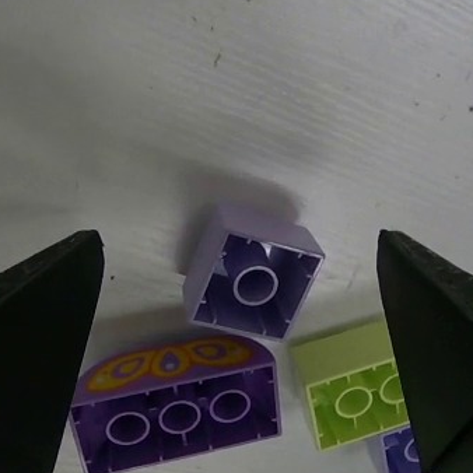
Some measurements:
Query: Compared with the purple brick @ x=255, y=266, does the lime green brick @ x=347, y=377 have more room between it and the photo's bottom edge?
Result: No.
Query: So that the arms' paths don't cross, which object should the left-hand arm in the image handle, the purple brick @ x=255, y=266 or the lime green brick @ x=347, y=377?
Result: The purple brick.
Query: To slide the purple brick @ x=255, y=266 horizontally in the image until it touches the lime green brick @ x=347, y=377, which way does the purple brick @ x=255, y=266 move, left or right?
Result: Right.
